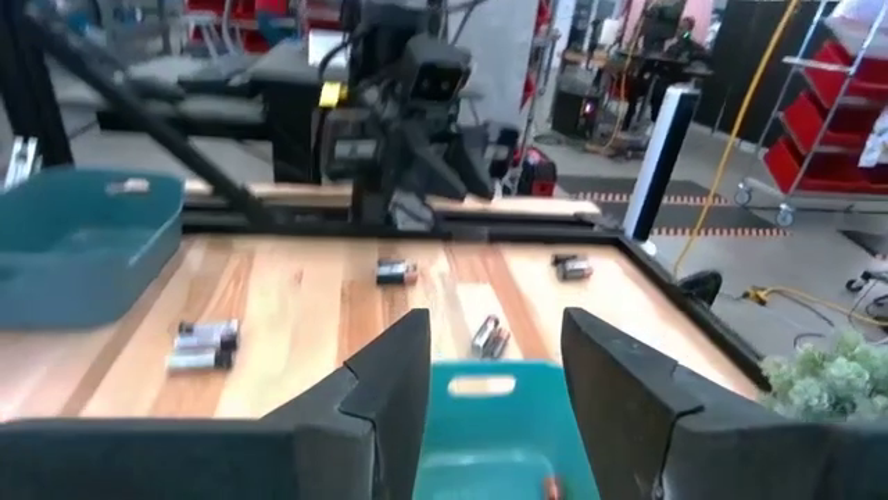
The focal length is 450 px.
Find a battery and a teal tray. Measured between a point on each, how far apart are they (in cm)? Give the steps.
Battery: at (396, 272), depth ≈ 51.8 cm
Teal tray: at (90, 227), depth ≈ 52.6 cm
Gap in the image plane ≈ 36.7 cm
Depth gap = 52.6 − 51.8 = 0.8 cm
Straight-line distance = √(gap in the image plane² + depth gap²) = √(36.7² + 0.8²) = 36.7 cm
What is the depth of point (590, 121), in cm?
464.1
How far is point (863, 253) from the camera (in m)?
3.064
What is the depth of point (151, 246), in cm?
44.0
